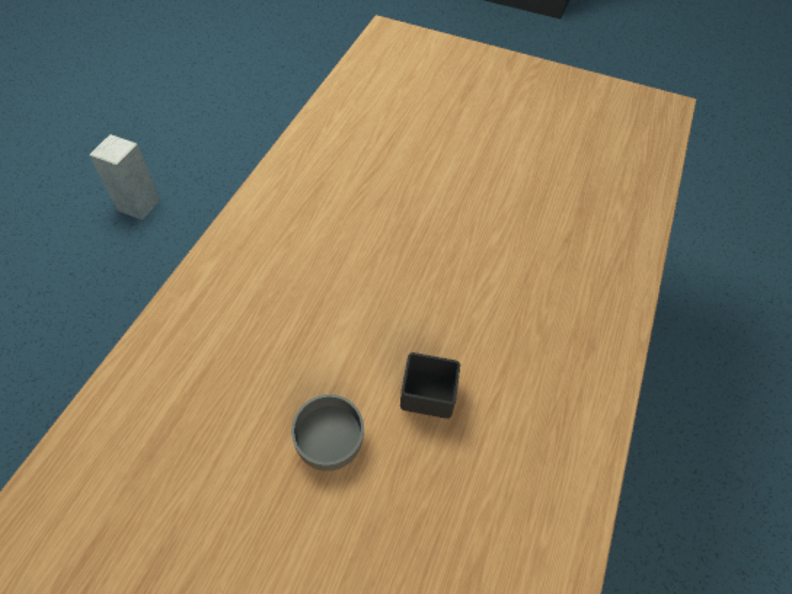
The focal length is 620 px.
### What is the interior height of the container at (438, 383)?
~2.2 inches

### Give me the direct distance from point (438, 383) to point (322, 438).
~8.2 inches

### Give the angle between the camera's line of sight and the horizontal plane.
~57 degrees

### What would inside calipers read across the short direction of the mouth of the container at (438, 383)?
~2.6 inches

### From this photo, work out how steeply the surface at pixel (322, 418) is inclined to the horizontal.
~0 degrees

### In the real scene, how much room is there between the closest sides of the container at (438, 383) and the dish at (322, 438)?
~2.7 inches

